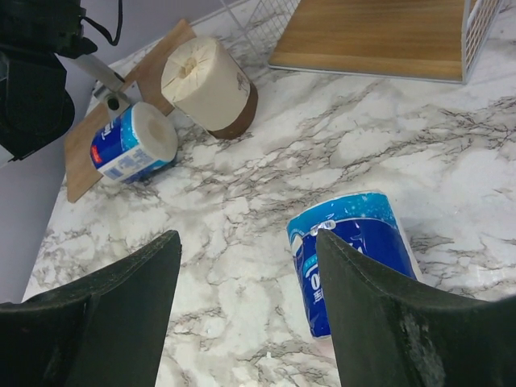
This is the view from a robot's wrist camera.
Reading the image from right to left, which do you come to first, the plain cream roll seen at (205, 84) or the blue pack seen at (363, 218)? the blue pack
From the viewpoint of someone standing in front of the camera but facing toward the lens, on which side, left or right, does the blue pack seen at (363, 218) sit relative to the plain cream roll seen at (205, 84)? left
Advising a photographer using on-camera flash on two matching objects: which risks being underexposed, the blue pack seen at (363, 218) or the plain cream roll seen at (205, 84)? the plain cream roll
